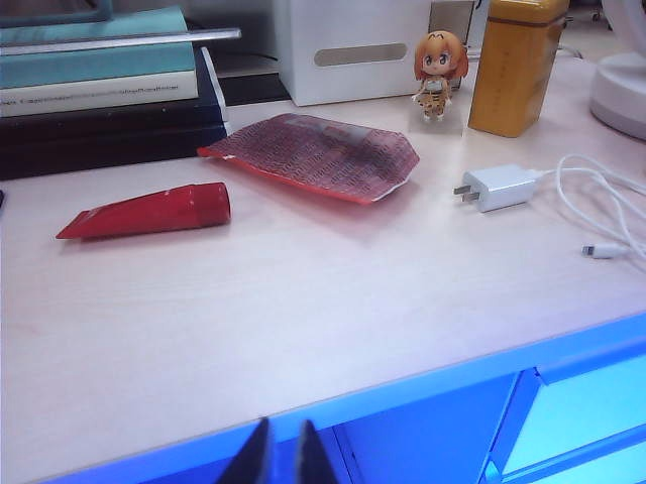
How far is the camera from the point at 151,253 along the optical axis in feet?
1.132

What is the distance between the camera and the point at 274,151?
42.3cm

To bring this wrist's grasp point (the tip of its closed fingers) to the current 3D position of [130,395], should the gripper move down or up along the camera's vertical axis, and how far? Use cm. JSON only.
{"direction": "down", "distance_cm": 4.4}

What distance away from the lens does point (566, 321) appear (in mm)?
291

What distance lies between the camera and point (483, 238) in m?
0.360

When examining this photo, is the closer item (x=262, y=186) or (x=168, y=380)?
(x=168, y=380)

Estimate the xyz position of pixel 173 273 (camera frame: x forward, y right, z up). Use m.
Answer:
(0.327, -0.113, -0.022)

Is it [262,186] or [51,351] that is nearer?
[51,351]

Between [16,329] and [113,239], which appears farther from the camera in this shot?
[113,239]

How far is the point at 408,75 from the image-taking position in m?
0.596

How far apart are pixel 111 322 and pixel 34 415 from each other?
0.067 m

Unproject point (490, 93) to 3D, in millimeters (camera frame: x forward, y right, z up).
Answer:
(499, 172, 163)

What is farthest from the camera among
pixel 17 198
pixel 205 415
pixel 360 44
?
pixel 360 44

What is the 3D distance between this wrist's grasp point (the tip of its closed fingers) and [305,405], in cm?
15.6

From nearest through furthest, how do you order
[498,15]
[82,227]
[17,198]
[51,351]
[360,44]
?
[51,351], [82,227], [17,198], [498,15], [360,44]

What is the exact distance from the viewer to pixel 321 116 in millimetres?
561

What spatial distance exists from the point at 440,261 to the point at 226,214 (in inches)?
6.64

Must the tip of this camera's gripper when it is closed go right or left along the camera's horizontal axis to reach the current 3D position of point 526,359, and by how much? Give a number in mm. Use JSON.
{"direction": "right", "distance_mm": 128}

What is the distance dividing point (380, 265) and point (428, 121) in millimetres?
262

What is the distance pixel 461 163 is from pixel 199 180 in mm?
258

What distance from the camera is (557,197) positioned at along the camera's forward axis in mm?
406

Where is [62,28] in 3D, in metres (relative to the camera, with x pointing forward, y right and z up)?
(0.490, -0.288, 0.229)

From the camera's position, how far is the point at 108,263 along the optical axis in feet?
1.099

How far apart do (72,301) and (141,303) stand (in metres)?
0.046

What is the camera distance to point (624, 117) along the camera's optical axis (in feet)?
1.660

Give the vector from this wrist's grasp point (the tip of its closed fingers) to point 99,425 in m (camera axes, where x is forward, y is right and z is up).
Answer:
(0.139, -0.109, -0.054)

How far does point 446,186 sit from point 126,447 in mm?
326
